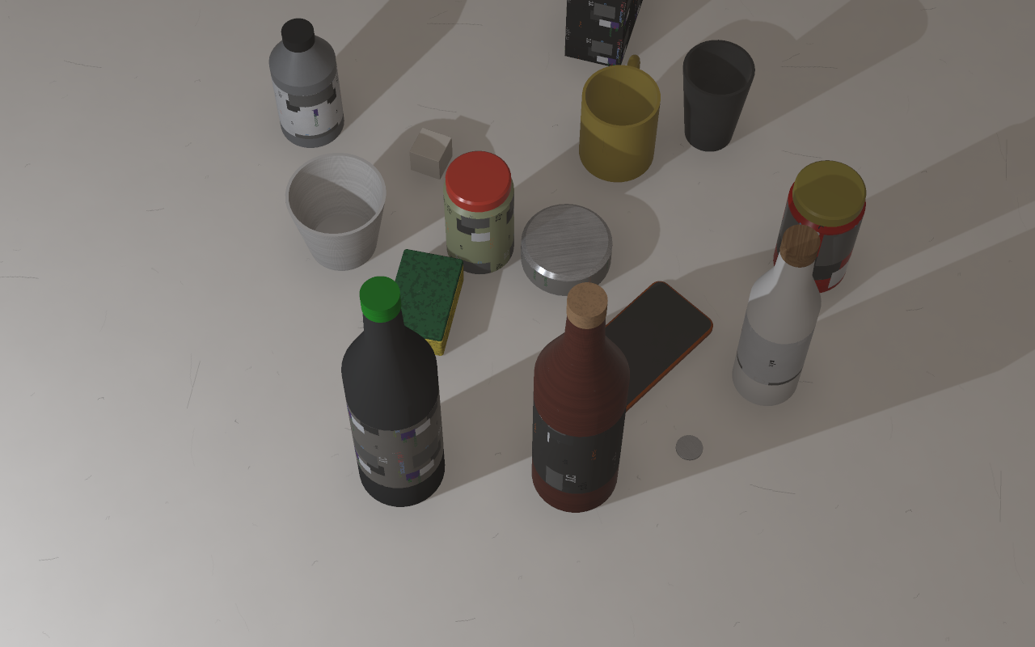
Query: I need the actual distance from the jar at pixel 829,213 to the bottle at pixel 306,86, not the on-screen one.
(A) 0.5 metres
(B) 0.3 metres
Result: (A)
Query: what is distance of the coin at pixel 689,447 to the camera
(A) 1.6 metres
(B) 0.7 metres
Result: (A)
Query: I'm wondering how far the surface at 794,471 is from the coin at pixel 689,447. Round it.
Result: 0.1 metres
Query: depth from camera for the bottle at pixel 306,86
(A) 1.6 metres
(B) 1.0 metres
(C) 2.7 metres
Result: (A)
